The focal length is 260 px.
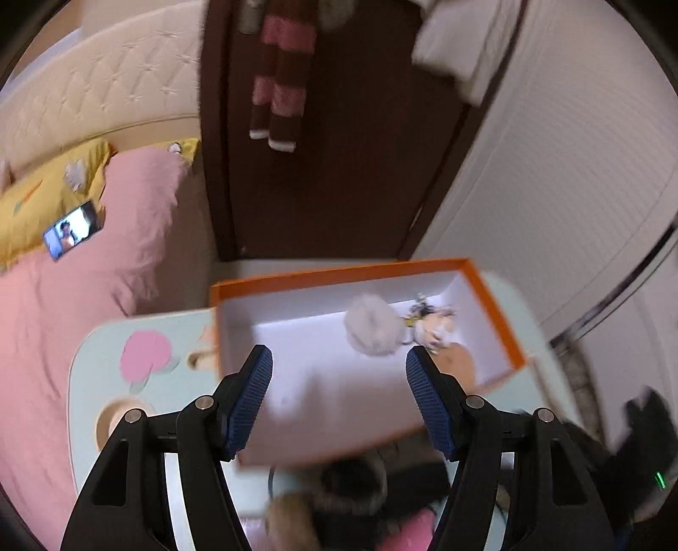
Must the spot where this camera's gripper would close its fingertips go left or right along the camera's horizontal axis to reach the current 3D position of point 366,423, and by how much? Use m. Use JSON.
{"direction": "right", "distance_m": 0.025}

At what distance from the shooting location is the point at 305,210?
840mm

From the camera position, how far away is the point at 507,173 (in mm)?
588

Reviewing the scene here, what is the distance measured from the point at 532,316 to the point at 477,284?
0.617ft

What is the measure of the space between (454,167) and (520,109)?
322mm

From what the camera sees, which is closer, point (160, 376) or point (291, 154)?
point (160, 376)

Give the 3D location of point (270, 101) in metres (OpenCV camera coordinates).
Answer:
(-0.144, -0.398, 0.451)

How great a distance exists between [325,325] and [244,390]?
0.166m

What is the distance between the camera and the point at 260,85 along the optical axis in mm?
423

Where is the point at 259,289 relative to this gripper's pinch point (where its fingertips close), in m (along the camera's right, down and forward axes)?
(-0.058, -0.030, 0.061)

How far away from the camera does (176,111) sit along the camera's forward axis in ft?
1.541

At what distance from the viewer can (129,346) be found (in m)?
0.186

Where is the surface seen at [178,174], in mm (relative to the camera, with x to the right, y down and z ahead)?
(-383, -264, 505)

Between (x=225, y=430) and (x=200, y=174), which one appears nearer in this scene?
(x=225, y=430)

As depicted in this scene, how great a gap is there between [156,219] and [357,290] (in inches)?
17.51

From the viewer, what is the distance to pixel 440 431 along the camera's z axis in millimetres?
69

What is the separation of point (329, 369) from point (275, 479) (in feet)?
0.352

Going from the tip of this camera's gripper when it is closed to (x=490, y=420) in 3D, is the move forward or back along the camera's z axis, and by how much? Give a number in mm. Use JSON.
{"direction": "back", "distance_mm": 71}

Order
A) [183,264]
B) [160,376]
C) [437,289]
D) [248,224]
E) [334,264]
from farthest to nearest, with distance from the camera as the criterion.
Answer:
[334,264], [248,224], [183,264], [437,289], [160,376]

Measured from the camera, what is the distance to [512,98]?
48.6 cm

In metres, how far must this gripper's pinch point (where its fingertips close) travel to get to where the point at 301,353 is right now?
0.101

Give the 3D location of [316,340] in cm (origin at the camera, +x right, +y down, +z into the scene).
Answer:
(-1.9, 5.3, 23.4)

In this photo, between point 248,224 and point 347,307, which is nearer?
point 347,307

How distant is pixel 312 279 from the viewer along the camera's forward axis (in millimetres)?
203

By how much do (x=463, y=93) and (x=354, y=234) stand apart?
634 millimetres

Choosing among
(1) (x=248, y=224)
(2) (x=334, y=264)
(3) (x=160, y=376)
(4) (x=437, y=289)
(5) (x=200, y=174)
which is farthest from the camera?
(2) (x=334, y=264)

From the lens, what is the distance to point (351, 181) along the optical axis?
772 mm
